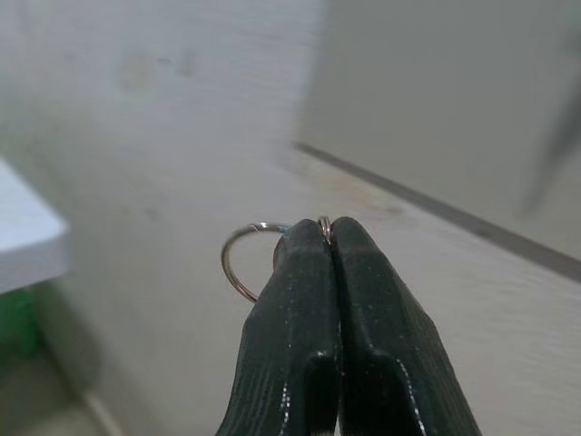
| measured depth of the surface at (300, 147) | 273 mm |
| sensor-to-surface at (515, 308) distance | 203 mm |
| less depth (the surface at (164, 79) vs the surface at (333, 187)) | the surface at (333, 187) |
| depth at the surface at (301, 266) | 71 mm |
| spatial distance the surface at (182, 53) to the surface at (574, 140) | 302 mm |
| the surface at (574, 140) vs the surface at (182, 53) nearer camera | the surface at (574, 140) |
